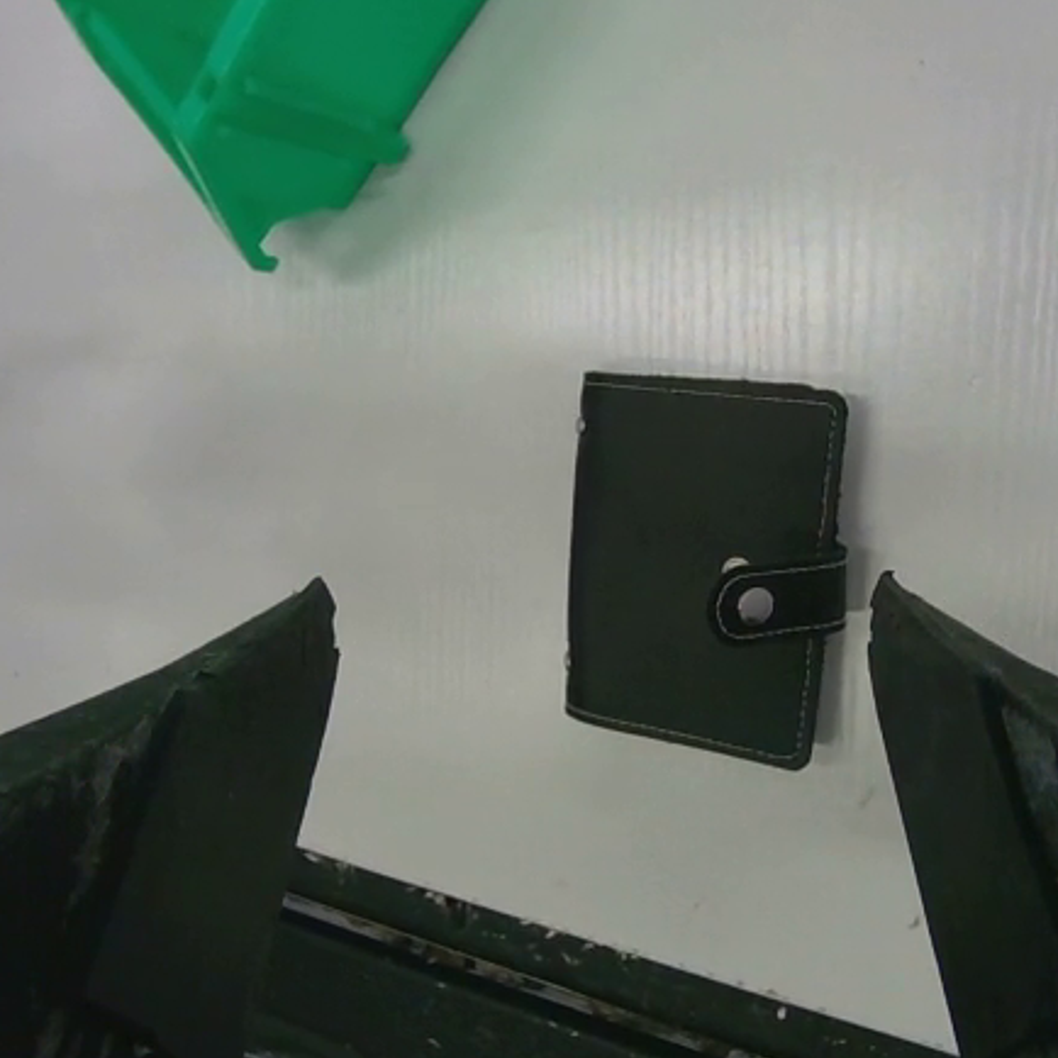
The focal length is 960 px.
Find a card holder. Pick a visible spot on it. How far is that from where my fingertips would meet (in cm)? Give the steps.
Where the fingertips would meet: at (598, 617), depth ≈ 14.9 cm
Card holder: at (710, 564), depth ≈ 26.8 cm
Ahead = object depth − fingertip depth = 26.8 − 14.9 = 11.9 cm
Right of the fingertips ≈ 2.6 cm
Down from the fingertips ≈ 0.1 cm
Distance = √(ahead² + right² + down²) = √(11.9² + 2.6² + 0.1²) = 12.2 cm
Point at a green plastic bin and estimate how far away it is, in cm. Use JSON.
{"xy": [276, 40], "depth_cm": 25.0}
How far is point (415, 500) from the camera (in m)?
0.33
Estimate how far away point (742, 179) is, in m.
0.27
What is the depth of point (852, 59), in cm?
25.1
